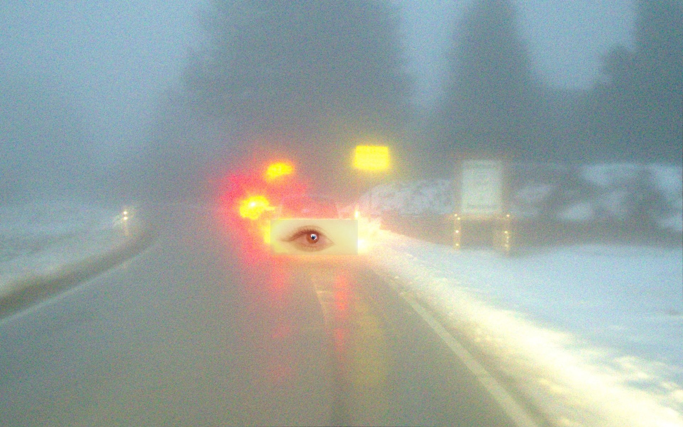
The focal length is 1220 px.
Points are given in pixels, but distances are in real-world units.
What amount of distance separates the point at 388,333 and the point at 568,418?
26.2 meters

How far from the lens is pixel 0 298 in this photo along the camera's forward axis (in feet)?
56.4

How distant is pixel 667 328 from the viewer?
13782mm

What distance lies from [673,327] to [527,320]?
249cm

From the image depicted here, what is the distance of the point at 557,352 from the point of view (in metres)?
10.9

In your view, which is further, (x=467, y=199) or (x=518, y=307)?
(x=467, y=199)

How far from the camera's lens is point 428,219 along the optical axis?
113 feet

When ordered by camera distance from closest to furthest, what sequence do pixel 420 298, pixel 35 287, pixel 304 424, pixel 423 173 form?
1. pixel 304 424
2. pixel 420 298
3. pixel 35 287
4. pixel 423 173

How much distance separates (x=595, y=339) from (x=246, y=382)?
3.55 meters

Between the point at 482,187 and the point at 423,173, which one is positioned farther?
the point at 423,173

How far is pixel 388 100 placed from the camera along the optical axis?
34.5 metres

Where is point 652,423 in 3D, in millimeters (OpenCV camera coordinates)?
(1914, 1286, 7515)

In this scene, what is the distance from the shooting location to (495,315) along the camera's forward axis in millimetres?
13808

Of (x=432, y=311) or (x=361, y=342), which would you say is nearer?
(x=432, y=311)

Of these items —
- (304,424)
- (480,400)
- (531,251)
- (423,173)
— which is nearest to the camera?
(304,424)

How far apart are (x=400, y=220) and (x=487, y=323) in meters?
20.8

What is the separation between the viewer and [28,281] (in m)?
18.8

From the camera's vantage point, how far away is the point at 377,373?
3446cm

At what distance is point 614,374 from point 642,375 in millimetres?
259

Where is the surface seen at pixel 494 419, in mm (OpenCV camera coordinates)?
(1043, 1395, 8332)

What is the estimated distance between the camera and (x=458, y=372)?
1034 centimetres

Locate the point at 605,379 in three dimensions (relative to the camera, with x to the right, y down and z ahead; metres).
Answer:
(1.97, 1.23, 9.09)

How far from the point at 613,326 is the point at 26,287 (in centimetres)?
942
